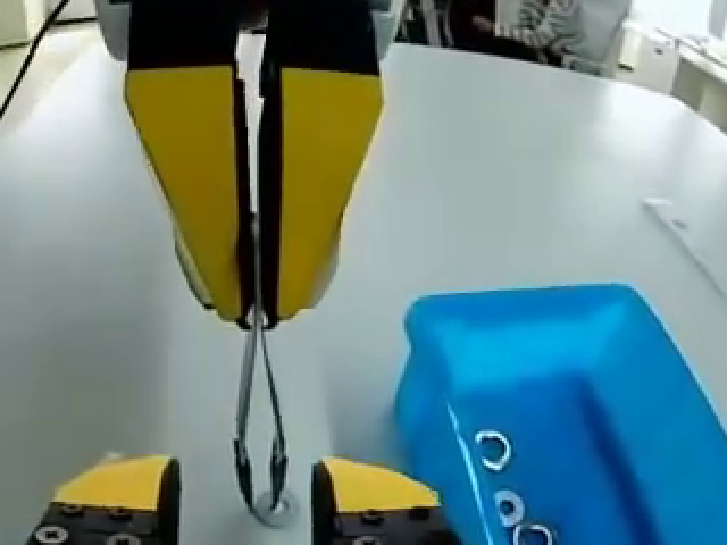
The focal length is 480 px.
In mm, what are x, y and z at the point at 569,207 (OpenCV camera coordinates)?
(170, -49, 364)

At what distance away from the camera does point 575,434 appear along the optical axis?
0.198 metres

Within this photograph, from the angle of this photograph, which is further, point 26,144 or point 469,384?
point 26,144

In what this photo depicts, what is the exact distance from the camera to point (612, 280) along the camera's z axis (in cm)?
29.9

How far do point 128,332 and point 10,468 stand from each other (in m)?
0.085

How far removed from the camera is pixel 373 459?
17.8cm

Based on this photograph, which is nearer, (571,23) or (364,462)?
(364,462)

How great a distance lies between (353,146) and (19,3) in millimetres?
4181

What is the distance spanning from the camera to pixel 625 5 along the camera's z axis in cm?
342.3

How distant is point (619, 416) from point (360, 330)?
0.446ft

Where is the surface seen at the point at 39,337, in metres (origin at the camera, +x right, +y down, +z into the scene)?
(-0.148, 0.033, 0.184)

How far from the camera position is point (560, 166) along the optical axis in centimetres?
42.4

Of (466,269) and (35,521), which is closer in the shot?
(35,521)

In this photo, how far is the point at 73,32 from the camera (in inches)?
125.78

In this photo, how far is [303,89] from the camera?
86 mm

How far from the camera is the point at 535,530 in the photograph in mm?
159

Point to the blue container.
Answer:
[657,443]

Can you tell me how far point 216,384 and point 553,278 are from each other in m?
0.211
